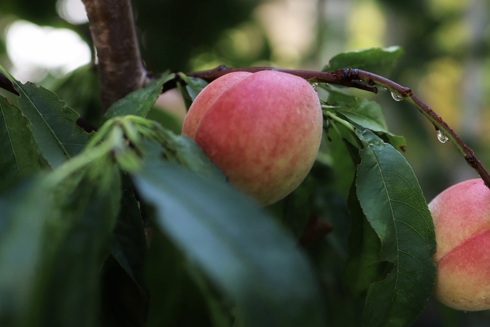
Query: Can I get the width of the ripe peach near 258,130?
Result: around 6.0 cm
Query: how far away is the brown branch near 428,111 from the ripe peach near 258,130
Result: around 9.0 cm
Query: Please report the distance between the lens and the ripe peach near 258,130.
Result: around 36.1 cm
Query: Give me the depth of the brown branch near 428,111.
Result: around 39.7 cm
